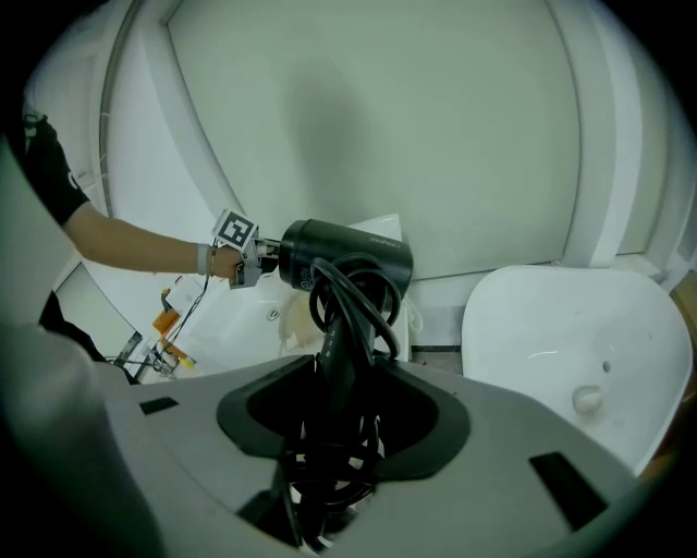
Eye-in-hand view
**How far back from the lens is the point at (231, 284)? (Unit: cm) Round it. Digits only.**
31

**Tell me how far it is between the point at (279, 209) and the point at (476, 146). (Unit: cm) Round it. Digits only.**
81

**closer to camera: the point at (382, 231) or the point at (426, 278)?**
point at (382, 231)

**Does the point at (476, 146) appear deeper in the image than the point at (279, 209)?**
nope

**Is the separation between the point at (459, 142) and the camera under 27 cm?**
nope

